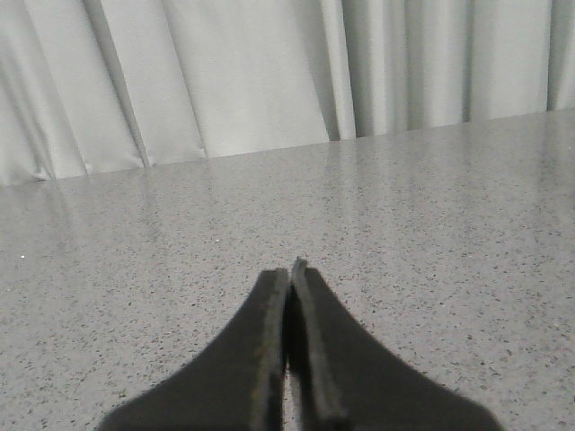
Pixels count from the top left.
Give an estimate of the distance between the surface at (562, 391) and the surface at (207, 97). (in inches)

Close to 22.7 inches.

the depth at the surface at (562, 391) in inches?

The camera is 7.8 inches from the surface at (562, 391).

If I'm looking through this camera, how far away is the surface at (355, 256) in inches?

13.3 inches, roughly.

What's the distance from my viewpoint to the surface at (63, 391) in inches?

Roughly 9.3 inches from the viewpoint.

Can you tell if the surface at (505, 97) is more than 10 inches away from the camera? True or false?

True

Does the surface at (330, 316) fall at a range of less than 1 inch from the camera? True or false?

False

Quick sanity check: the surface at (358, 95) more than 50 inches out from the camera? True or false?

False

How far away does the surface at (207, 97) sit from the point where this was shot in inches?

Roughly 26.1 inches from the viewpoint.

